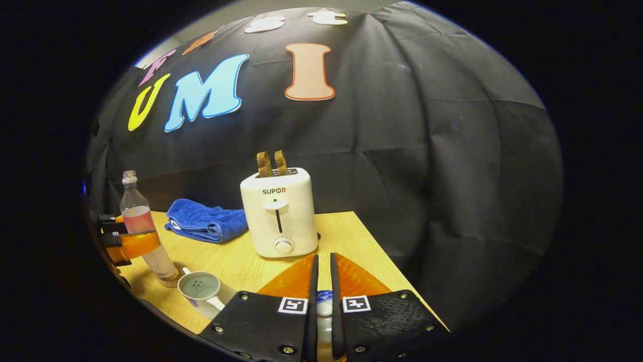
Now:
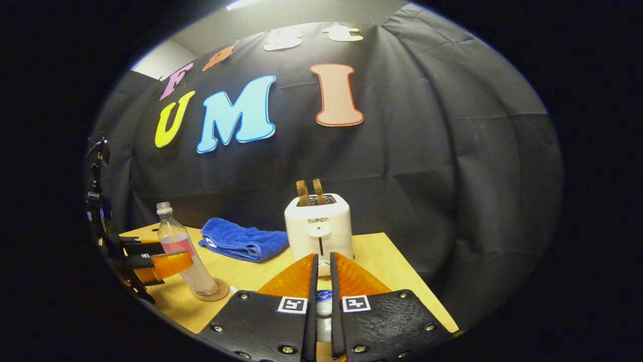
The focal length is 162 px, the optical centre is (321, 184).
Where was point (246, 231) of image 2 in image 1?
[211, 210]
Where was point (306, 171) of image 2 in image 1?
[272, 145]
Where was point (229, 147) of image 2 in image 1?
[195, 123]
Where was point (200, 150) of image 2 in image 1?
[167, 129]
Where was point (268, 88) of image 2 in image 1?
[240, 65]
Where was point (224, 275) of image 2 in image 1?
[186, 258]
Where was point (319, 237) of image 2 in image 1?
[276, 210]
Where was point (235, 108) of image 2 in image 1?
[205, 85]
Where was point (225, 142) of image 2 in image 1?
[191, 118]
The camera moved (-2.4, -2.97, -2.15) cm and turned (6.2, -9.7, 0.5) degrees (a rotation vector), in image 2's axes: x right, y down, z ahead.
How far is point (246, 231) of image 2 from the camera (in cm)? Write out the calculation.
Match in image 1: (211, 210)
Lens distortion: too large to triangulate
Depth ≈ 48.3 cm
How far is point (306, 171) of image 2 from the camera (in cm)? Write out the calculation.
Match in image 1: (272, 145)
Lens distortion: too large to triangulate
Depth ≈ 49.9 cm
